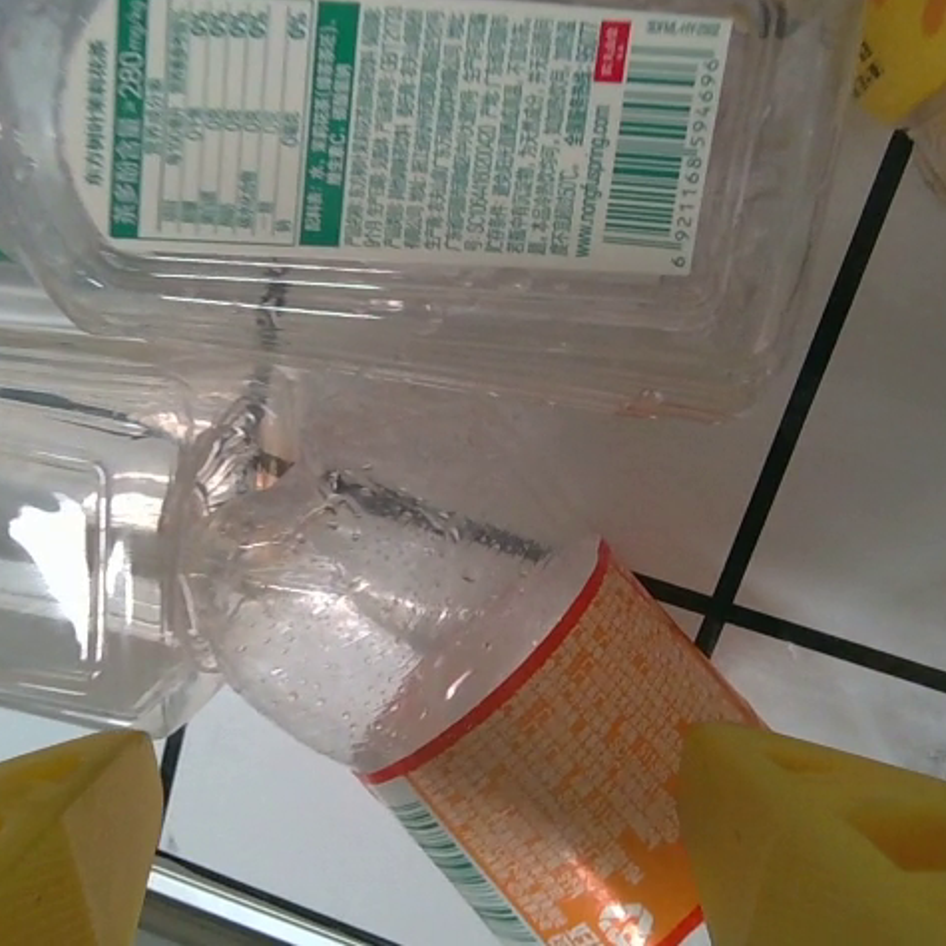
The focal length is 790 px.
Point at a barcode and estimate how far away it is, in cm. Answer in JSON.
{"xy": [664, 74], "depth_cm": 8.1}
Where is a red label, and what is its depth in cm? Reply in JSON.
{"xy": [614, 30], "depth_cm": 8.1}
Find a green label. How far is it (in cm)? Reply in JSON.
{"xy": [335, 18], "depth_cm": 8.8}
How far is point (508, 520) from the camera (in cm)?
15.5
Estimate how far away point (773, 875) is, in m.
0.07
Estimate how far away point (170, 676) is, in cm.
17.6
